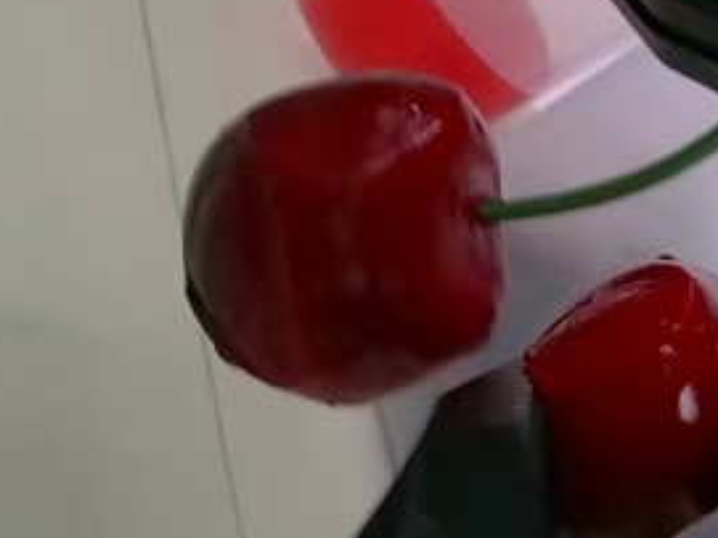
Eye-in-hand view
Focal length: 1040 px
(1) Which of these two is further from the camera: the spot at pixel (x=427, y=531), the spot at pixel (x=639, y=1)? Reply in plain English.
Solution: Between the spot at pixel (x=639, y=1) and the spot at pixel (x=427, y=531), the one that lies farther from the camera is the spot at pixel (x=639, y=1).
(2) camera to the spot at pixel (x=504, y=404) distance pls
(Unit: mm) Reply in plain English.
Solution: In this image, the depth of the spot at pixel (x=504, y=404) is roughly 81 millimetres.
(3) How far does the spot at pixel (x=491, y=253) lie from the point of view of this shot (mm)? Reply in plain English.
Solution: Relative to the camera, the spot at pixel (x=491, y=253) sits at a depth of 102 millimetres.
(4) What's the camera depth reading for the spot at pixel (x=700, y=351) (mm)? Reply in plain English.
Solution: The spot at pixel (x=700, y=351) sits 83 millimetres from the camera.
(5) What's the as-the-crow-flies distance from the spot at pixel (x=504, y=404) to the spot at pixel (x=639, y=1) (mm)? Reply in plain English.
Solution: A straight line from the spot at pixel (x=504, y=404) to the spot at pixel (x=639, y=1) would be 39 millimetres long.
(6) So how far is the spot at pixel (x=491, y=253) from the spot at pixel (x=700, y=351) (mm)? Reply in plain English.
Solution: The vector from the spot at pixel (x=491, y=253) to the spot at pixel (x=700, y=351) has a length of 25 millimetres.
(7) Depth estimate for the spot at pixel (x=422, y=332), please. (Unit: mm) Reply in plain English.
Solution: From the lens, the spot at pixel (x=422, y=332) is about 100 millimetres away.
